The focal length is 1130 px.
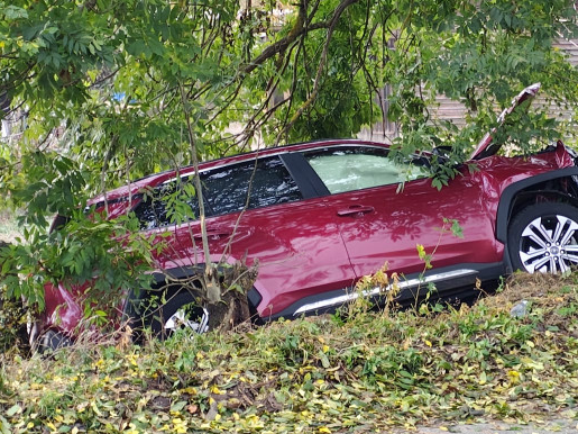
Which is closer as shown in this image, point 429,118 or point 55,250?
point 55,250

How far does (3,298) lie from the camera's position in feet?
29.3

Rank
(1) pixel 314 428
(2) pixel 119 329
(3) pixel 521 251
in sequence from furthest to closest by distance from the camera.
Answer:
(3) pixel 521 251
(2) pixel 119 329
(1) pixel 314 428

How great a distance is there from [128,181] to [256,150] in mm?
1911

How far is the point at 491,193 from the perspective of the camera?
366 inches

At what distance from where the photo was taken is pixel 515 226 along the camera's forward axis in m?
9.38

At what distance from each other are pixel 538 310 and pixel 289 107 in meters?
4.16

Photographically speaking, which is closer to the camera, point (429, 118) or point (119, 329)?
point (119, 329)

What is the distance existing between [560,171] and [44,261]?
4.28 meters

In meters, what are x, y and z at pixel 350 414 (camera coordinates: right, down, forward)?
(0.37, 1.17, 6.72)

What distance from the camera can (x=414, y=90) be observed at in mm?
10746

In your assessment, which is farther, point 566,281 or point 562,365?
point 566,281

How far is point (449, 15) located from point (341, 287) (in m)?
2.56

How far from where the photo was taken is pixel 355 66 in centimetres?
1135

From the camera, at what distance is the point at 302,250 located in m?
8.79

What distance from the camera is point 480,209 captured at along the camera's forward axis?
30.3 ft

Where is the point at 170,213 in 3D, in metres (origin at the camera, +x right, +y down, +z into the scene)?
(-0.85, -0.03, 8.23)

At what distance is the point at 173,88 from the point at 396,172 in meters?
1.97

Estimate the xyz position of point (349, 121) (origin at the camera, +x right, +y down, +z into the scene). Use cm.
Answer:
(62, -97, 1154)

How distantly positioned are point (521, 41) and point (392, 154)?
141 centimetres

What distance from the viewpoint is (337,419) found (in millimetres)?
6634

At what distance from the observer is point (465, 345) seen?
7.65m

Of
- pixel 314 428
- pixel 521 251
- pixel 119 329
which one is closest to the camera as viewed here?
pixel 314 428
